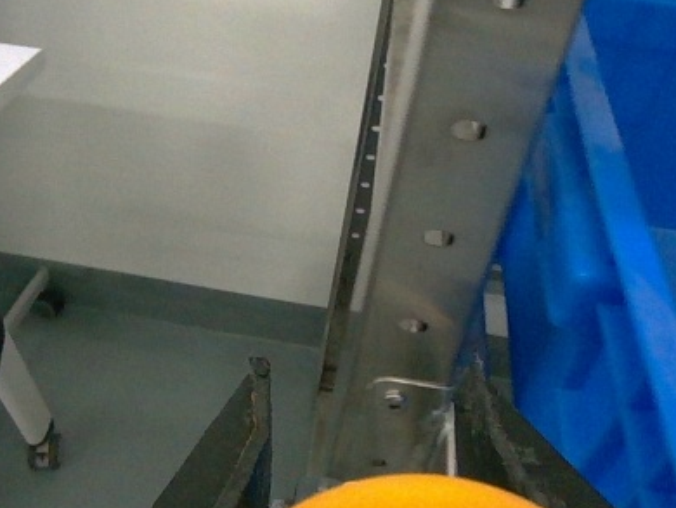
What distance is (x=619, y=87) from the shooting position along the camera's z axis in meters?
0.416

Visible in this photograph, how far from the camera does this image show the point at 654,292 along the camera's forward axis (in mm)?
218

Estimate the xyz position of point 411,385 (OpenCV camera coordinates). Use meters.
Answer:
(0.035, 0.064, 0.340)

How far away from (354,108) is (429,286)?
809mm

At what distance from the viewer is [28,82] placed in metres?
0.732

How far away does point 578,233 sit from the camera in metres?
0.248

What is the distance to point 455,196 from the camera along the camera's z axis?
274 millimetres

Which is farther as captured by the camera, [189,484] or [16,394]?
[16,394]

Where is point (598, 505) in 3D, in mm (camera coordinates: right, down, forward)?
(26, 26, 74)

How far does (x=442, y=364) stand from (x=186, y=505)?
26.9 centimetres

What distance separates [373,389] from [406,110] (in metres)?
0.149

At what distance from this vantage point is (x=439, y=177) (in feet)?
0.880

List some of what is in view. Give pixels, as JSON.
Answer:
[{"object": "deep blue plastic box", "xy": [675, 257]}]

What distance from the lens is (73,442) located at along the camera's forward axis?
45.59 inches

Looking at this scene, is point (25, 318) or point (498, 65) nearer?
point (498, 65)

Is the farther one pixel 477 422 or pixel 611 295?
pixel 611 295

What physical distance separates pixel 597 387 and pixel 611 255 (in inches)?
1.80

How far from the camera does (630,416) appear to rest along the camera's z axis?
211 millimetres
